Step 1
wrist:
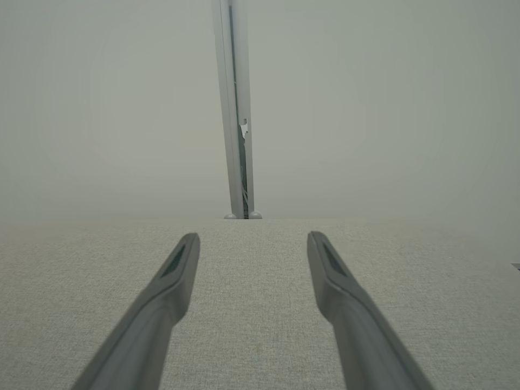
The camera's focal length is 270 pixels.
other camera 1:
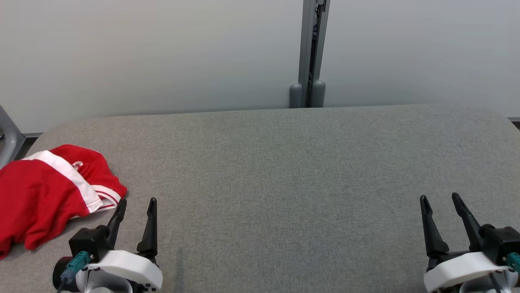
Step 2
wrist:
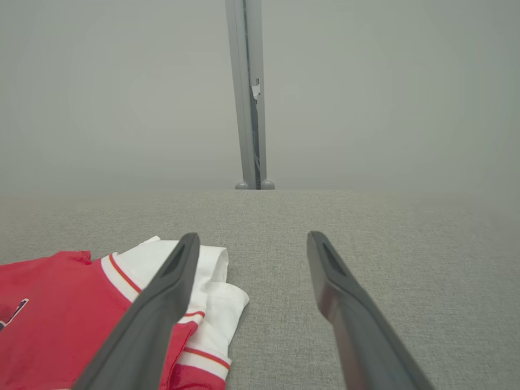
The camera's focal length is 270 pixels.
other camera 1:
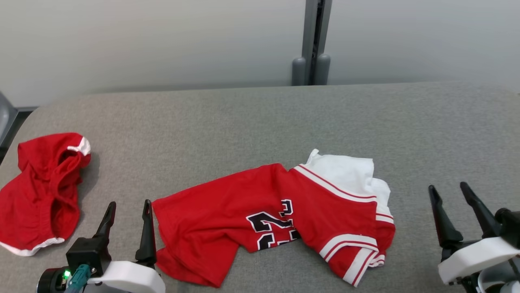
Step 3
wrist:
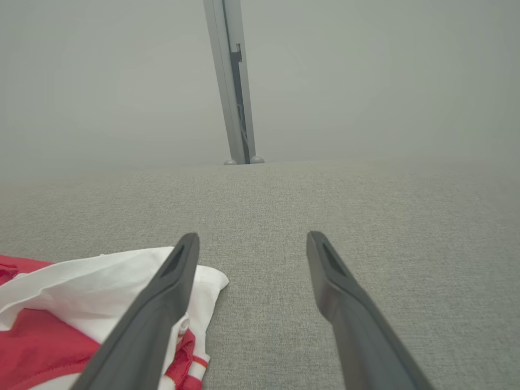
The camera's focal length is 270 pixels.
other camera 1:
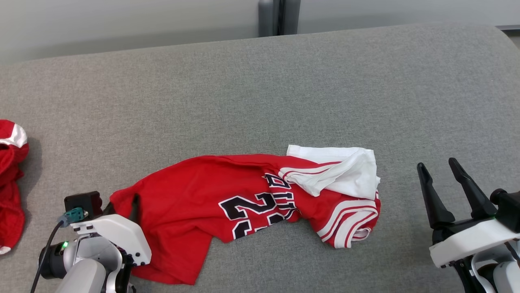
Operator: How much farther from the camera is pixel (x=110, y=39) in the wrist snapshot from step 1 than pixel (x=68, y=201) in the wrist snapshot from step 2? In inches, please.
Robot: 6.8
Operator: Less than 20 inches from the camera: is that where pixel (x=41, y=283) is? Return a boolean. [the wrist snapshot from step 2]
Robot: true
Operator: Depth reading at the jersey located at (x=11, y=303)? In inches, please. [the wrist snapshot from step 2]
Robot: 8.5
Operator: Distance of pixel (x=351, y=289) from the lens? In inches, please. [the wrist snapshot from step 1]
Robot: 3.0
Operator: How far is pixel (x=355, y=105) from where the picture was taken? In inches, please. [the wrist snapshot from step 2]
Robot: 25.6
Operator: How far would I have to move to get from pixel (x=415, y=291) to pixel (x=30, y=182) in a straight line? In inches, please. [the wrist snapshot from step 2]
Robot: 42.5
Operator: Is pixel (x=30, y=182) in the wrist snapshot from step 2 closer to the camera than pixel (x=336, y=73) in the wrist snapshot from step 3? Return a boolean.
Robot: false
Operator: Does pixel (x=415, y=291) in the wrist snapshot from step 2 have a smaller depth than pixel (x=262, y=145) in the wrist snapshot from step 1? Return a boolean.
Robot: true
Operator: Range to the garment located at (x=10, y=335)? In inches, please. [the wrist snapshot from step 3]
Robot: 5.7
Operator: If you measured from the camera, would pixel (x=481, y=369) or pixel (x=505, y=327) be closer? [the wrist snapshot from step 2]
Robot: pixel (x=481, y=369)
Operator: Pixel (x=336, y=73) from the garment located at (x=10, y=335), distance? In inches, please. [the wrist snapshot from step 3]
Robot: 26.1
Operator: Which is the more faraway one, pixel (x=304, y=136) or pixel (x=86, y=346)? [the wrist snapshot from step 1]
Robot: pixel (x=304, y=136)
